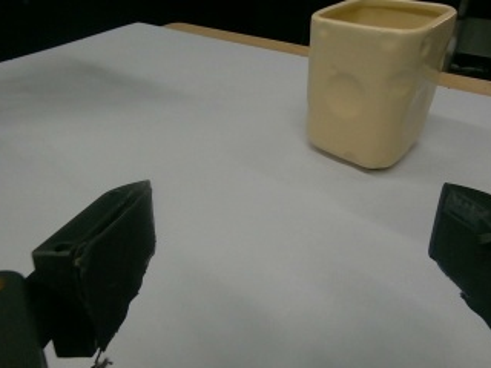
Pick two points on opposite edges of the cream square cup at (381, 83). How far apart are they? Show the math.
Actual size ≈ 9.9 cm
Opposite edges: (308, 74), (435, 90)
Size in pixels = sqrt((435 - 308)^2 + (90 - 74)^2) = 128 px
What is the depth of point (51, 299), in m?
0.063
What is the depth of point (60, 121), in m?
0.366
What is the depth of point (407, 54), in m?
0.204
